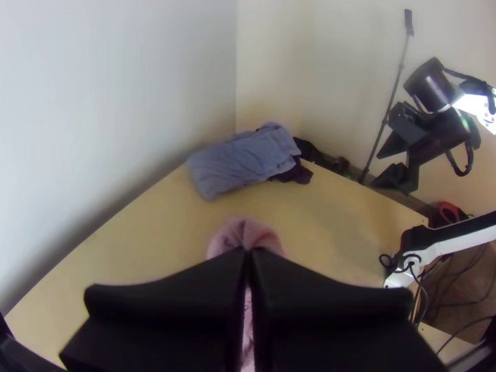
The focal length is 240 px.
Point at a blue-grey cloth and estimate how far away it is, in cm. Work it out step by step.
Position in the image: (237, 163)
Edge pixels: (192, 178), (293, 141)
Apparent size = sqrt((293 - 192)^2 + (178 - 141)^2) = 108 px
Actual size ≈ 30.6 cm
Depth = focal length * actual size / apparent size = 240 * 30.6 / 108 = 68.0 cm
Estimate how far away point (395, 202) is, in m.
0.638
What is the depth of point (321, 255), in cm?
50.7
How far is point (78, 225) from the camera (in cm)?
64.3
